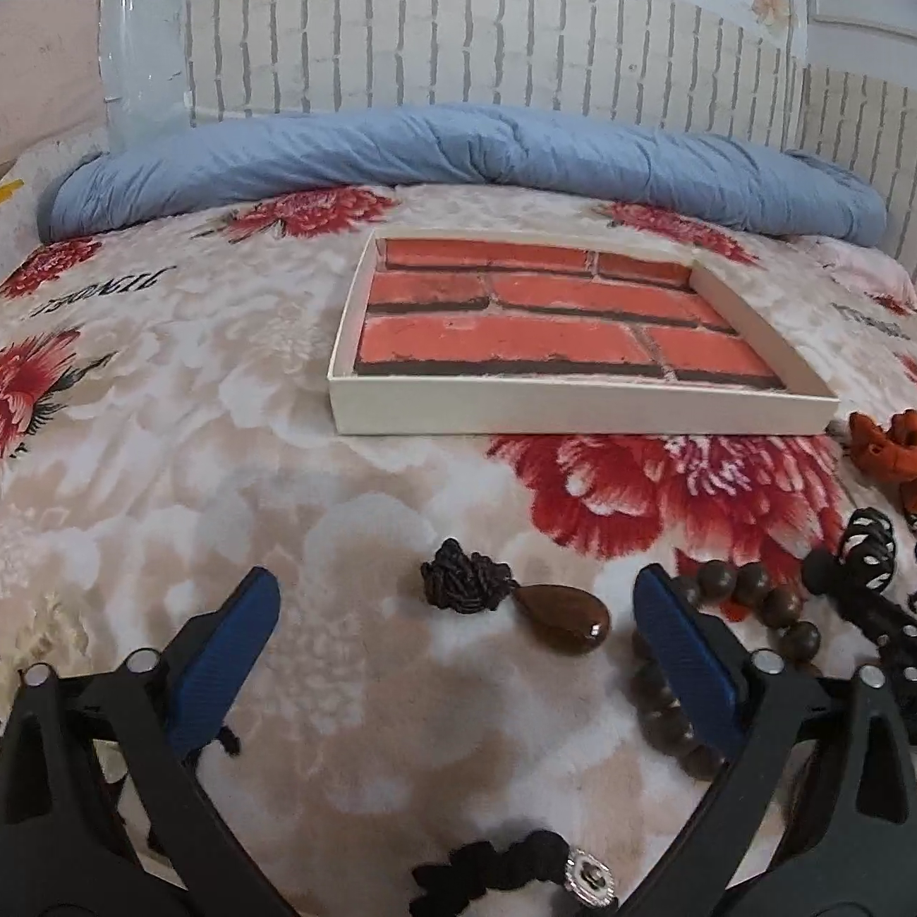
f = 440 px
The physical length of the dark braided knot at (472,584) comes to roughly 3.1 cm.
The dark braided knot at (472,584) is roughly 2.2 cm across.
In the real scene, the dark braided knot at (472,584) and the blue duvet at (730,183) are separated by 91.5 cm, point to point.
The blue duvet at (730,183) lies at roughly 61.3 cm from the camera.
